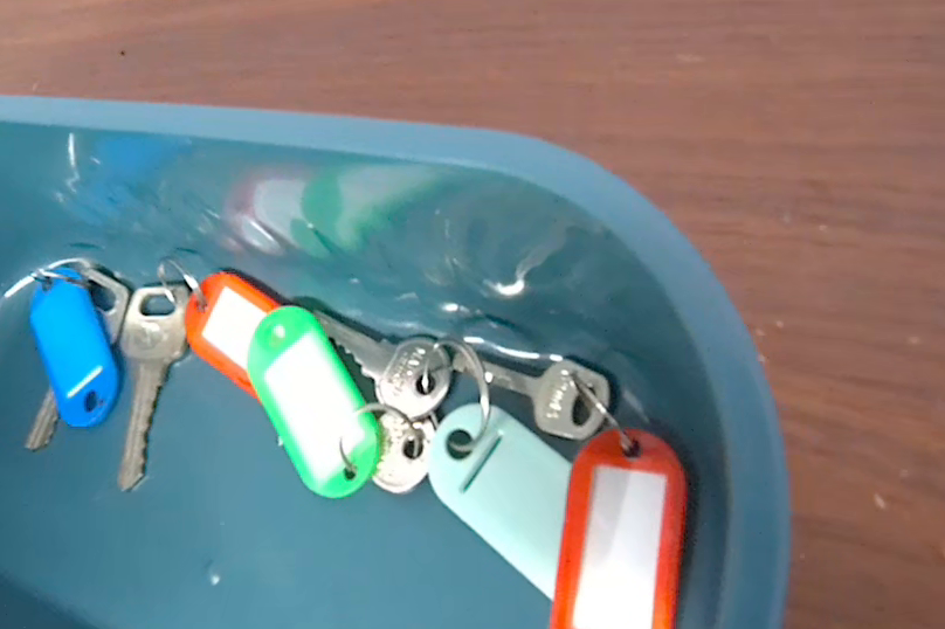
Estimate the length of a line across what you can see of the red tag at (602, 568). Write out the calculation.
Real size ≈ 2.1 cm
Edge pixels: (559, 564), (678, 577)
Size in pixels = √((678 − 559)² + (577 − 564)²) = 120 px
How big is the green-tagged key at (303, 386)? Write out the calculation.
Real size ≈ 4.5 cm
Edge pixels: (265, 316), (360, 487)
Size in pixels = √((360 − 265)² + (487 − 316)²) = 196 px
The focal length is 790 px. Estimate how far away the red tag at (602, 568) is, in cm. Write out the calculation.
Distance = focal length × real size / size in pixels = 790 × 2.1 / 120 = 13.8 cm
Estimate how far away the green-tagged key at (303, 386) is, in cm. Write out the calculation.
Distance = focal length × real size / size in pixels = 790 × 4.5 / 196 = 18.1 cm
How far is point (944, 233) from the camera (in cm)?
14.2
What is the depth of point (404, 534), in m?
0.17
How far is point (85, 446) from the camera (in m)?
0.22
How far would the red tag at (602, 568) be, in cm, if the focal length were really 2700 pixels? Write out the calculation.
Distance = focal length × real size / size in pixels = 2700 × 2.1 / 120 = 47.2 cm
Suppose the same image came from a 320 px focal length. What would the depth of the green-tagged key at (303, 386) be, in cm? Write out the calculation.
Distance = focal length × real size / size in pixels = 320 × 4.5 / 196 = 7.3 cm
